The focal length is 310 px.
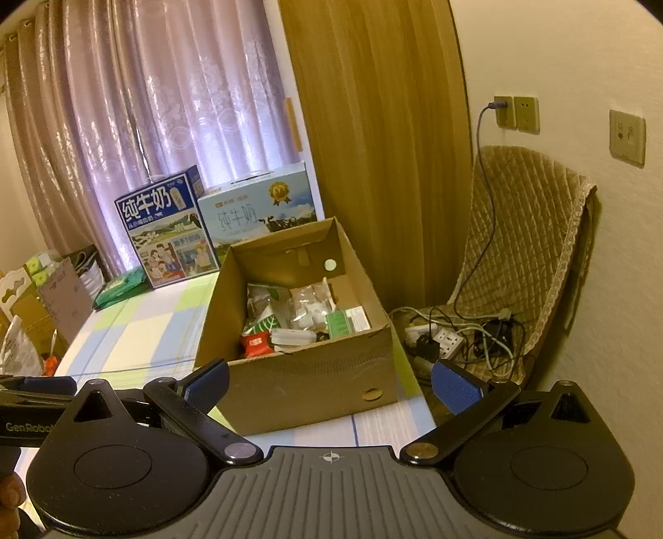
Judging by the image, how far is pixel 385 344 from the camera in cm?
30.9

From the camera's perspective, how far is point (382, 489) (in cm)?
4.7

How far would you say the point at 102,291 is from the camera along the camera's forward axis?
0.76 metres

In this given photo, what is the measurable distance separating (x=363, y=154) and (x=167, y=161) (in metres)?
1.20

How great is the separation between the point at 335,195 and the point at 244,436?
27.14 inches

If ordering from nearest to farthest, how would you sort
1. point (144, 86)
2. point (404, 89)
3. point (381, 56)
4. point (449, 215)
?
point (381, 56) < point (404, 89) < point (449, 215) < point (144, 86)

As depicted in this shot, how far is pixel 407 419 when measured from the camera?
0.34 m

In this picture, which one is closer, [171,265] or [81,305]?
[171,265]

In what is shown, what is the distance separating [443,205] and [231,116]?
115.3 centimetres

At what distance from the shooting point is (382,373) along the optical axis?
0.33m

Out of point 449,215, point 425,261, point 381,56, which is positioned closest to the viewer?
point 381,56

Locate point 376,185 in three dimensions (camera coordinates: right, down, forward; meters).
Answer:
(0.135, -0.294, 0.866)

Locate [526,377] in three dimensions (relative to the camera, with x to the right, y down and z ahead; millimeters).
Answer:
(521, 239, 679)

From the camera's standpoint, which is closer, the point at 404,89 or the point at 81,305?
the point at 404,89

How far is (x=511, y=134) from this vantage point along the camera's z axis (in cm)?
63.5

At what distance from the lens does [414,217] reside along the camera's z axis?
0.94 meters

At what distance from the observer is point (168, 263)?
0.75m

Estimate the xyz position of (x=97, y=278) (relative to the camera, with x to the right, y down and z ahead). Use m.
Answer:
(-1.355, -0.049, 1.456)

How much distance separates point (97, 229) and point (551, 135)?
83.19 inches

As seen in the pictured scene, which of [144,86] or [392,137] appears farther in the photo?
[144,86]

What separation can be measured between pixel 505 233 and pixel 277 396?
0.69m

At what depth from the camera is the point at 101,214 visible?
57.07 inches

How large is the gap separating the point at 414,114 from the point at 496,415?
89.8 cm
